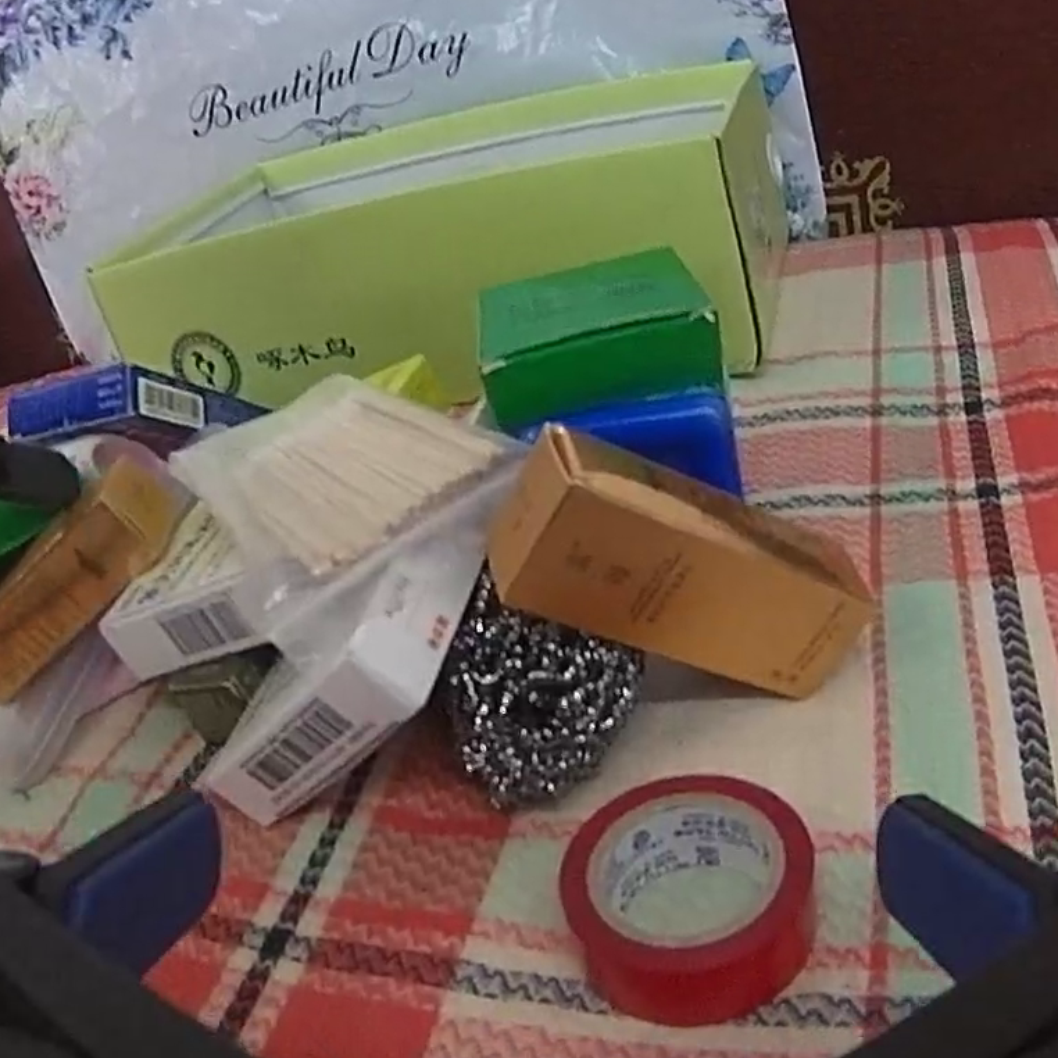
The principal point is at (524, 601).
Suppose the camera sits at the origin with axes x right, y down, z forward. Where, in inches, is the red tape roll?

1.1, 2.7, 7.7

